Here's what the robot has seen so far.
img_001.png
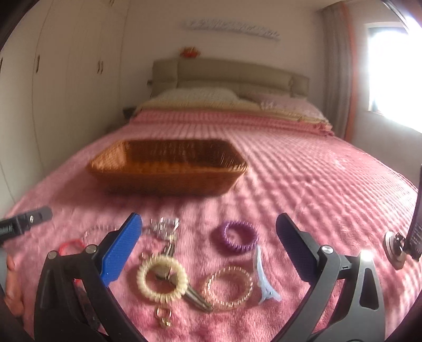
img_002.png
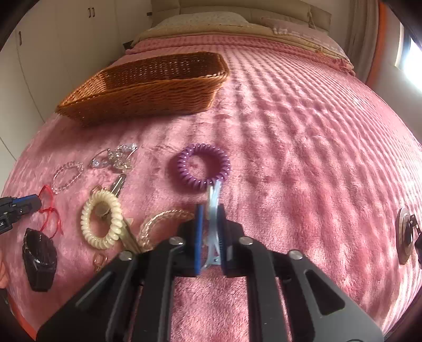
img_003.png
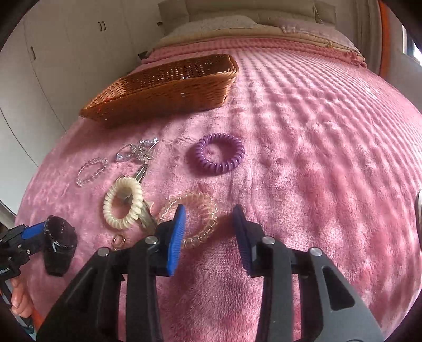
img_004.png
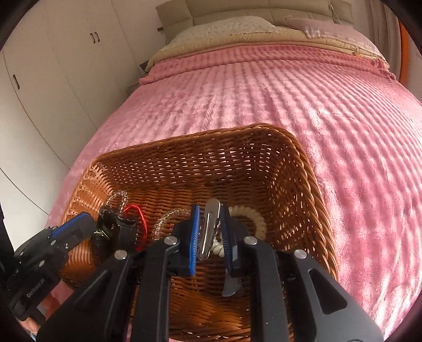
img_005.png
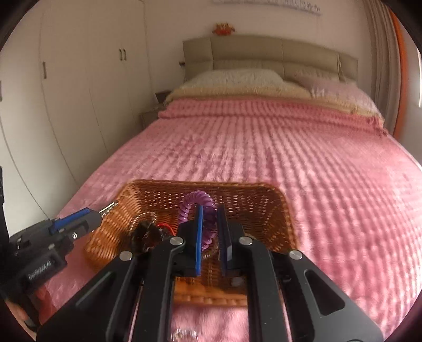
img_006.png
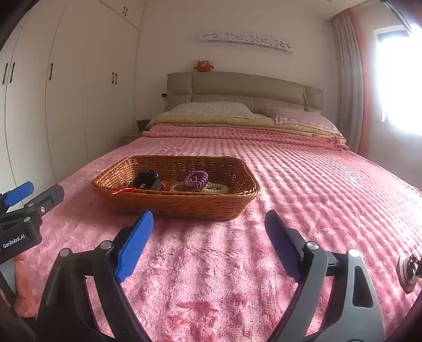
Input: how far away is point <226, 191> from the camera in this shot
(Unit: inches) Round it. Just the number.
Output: 12
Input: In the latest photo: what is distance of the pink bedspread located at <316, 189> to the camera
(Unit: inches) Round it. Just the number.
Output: 14
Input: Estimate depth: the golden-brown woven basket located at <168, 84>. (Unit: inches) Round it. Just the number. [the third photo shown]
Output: 7
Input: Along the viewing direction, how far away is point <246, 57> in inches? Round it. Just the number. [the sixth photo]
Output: 62
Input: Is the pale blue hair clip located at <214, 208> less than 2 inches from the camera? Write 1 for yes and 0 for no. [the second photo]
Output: 0
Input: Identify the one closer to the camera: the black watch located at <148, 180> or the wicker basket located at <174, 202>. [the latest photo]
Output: wicker basket
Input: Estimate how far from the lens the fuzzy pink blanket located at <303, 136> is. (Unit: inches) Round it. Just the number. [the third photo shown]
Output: 7
